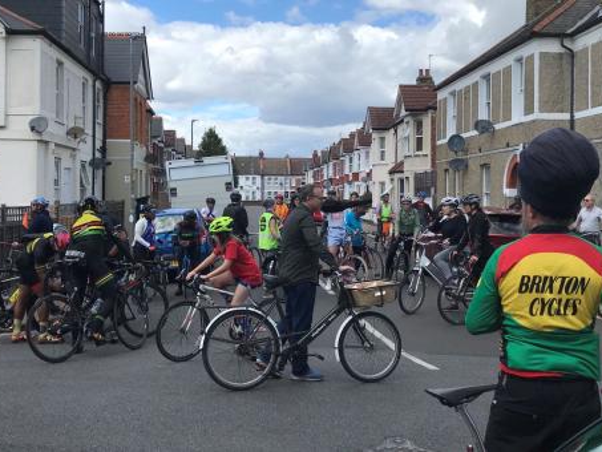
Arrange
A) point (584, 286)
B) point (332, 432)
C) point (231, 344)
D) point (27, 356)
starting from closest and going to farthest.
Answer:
point (584, 286)
point (332, 432)
point (231, 344)
point (27, 356)

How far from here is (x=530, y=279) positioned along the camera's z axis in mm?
3056

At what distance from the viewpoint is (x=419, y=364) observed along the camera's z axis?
866cm

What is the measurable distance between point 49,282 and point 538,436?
26.6ft

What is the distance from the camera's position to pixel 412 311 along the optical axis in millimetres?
12773

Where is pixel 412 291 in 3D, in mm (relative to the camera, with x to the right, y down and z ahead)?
(1855, 1094, 12867)

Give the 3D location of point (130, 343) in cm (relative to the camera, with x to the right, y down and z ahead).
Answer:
(-214, 148, 963)

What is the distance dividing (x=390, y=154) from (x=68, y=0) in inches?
1316

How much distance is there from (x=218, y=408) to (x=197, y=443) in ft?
3.38

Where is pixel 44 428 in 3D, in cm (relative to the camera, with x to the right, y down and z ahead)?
(-203, 160, 604)

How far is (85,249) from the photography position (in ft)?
30.2

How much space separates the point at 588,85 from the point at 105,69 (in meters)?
22.2

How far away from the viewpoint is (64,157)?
86.9ft

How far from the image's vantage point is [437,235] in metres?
14.8

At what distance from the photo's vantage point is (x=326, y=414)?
6592mm

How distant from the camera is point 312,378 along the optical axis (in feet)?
25.7

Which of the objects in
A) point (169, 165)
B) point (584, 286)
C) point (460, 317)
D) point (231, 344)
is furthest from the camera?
point (169, 165)

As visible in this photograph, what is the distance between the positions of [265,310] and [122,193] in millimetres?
29707

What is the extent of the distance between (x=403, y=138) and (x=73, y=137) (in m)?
25.0

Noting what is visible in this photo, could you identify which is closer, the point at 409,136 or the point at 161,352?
the point at 161,352

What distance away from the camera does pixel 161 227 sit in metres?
18.0

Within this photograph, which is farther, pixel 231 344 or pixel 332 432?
pixel 231 344

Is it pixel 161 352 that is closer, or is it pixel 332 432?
pixel 332 432
